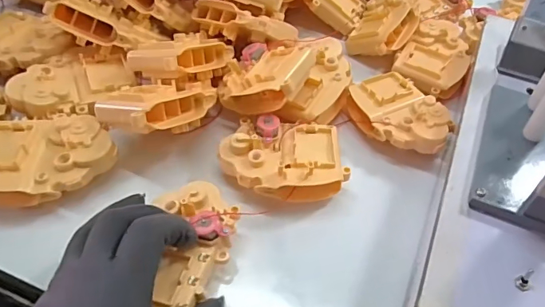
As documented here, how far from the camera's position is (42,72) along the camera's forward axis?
16.11 inches

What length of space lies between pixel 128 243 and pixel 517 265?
23.1 cm

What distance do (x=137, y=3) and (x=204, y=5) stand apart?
0.062m

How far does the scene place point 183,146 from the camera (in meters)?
0.409

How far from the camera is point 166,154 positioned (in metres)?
0.407

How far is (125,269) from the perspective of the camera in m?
0.269

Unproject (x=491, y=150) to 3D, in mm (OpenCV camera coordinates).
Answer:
(161, -2, 312)

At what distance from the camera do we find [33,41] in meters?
0.441

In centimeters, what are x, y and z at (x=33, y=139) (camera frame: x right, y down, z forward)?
(-17.7, -1.2, 37.1)

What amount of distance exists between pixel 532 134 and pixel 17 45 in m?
0.447

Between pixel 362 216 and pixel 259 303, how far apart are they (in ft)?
0.337

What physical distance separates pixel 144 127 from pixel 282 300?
161mm

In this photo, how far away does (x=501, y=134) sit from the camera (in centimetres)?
31.8

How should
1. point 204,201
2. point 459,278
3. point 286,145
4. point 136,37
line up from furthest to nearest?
point 136,37
point 286,145
point 204,201
point 459,278

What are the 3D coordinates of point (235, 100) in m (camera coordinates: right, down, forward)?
(-0.030, -0.047, 0.401)

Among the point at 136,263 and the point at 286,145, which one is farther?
the point at 286,145

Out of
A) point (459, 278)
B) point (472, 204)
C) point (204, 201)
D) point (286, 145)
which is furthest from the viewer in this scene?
point (286, 145)

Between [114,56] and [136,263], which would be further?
[114,56]

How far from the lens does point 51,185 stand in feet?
1.162

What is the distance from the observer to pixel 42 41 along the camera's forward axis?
1.445 ft

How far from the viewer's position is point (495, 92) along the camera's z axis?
34.9 centimetres

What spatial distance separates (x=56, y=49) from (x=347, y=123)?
27.4cm

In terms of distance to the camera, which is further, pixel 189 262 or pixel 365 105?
pixel 365 105
